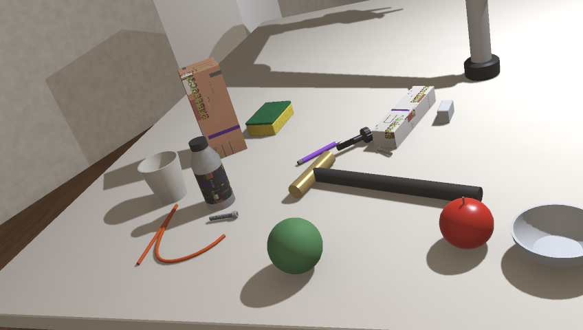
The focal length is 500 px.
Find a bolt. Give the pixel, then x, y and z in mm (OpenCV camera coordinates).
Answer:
(224, 216), at (-111, 84, 826)

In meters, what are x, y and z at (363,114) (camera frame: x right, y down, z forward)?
(0.150, -0.105, 1.042)

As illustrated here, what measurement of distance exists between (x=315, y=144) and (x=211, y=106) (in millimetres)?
219

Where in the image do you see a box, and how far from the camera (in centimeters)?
[212, 106], 98.6 centimeters

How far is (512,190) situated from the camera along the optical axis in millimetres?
702

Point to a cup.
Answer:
(164, 177)

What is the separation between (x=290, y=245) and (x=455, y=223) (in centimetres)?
20.2

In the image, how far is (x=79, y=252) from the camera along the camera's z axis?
862mm

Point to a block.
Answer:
[445, 111]

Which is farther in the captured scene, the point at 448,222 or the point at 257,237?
the point at 257,237

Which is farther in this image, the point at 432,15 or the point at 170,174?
the point at 432,15

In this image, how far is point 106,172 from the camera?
1.128 meters

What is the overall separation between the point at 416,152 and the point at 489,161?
0.405ft

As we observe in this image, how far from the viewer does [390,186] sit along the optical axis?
75.7 cm

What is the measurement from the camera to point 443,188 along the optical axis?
70.8 centimetres

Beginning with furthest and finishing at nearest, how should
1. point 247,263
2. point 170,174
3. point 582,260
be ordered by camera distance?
point 170,174, point 247,263, point 582,260

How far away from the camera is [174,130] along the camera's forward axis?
48.94 inches

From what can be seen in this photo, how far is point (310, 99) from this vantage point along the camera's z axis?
1.190m

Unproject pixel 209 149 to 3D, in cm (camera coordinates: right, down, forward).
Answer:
(-13.6, -2.6, 82.7)

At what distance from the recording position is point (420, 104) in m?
0.946

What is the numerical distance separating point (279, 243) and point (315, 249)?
0.151 ft
